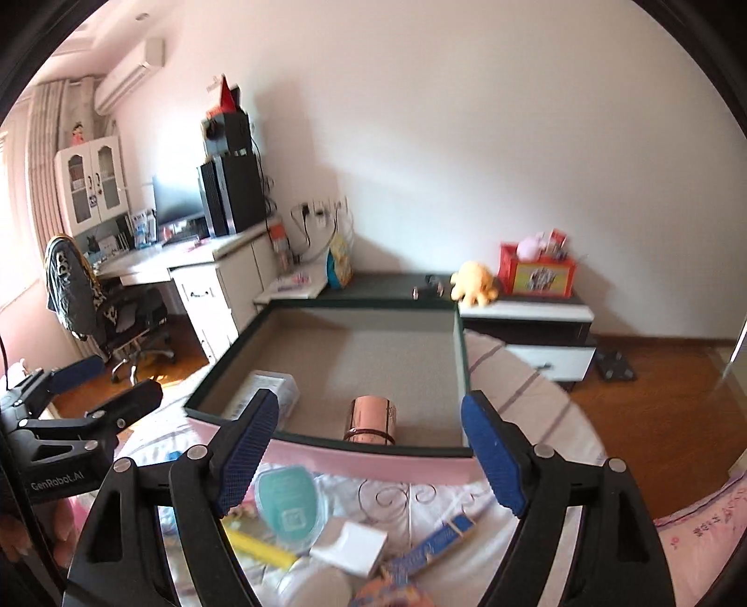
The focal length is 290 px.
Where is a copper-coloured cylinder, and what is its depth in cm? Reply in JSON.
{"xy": [368, 418], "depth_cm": 23.4}
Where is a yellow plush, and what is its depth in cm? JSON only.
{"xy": [474, 283], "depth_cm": 103.0}
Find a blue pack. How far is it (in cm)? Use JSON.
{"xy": [434, 547], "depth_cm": 15.3}
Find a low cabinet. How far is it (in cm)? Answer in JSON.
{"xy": [527, 313], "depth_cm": 95.8}
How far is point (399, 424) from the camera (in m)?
0.27
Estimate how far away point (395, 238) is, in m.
1.30
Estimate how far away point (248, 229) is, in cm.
116.5
